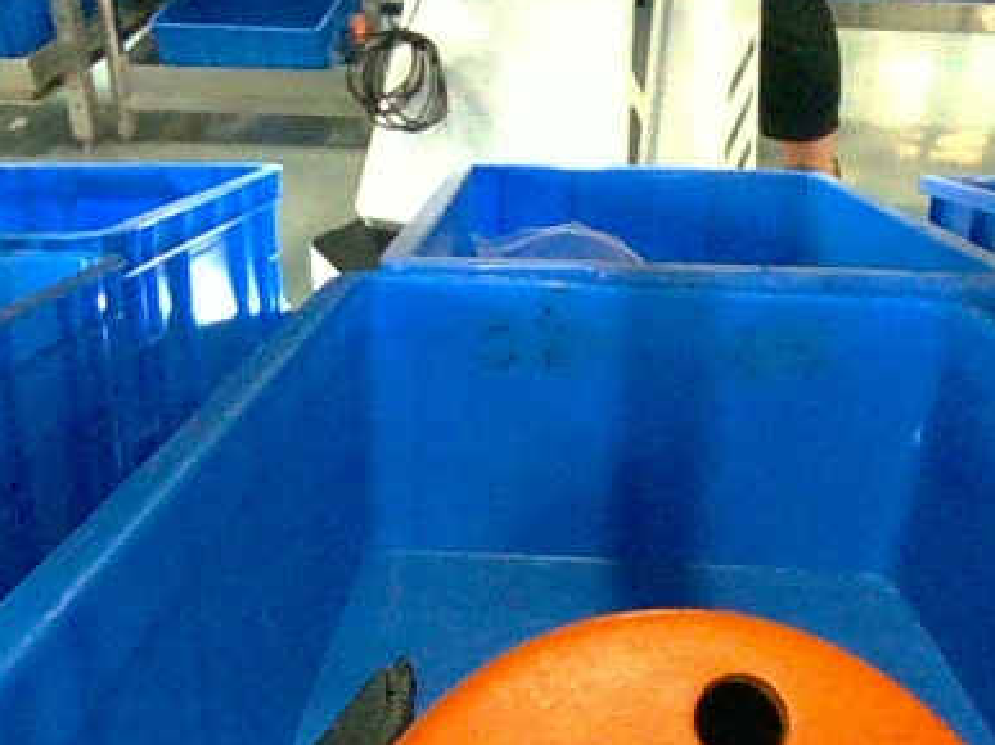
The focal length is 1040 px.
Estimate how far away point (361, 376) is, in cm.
53.1
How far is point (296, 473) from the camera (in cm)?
41.5
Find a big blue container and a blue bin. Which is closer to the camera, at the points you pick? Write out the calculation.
Big blue container: at (464, 466), depth ≈ 55.8 cm
Blue bin: at (772, 229), depth ≈ 98.9 cm
Depths: 55.8 < 98.9
Answer: big blue container
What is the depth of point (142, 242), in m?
0.662
